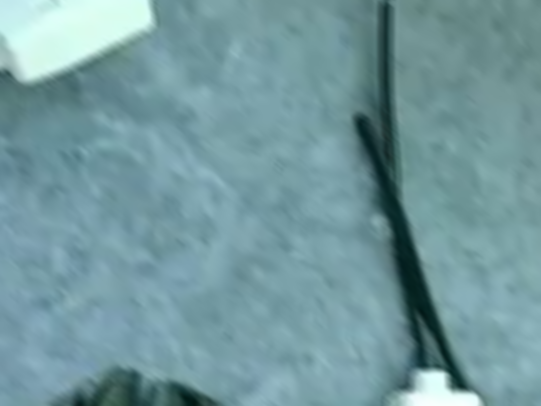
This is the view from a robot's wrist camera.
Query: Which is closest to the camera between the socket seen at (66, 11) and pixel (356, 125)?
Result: the socket seen at (66, 11)
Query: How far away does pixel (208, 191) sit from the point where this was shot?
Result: 31.6 centimetres
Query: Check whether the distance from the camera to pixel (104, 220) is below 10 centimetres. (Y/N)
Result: N
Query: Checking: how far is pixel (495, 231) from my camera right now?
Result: 34.2 centimetres
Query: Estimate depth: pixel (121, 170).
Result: 31.0 centimetres
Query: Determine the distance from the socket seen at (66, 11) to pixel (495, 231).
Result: 16.6 centimetres
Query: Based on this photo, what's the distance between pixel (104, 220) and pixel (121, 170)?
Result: 1.8 centimetres
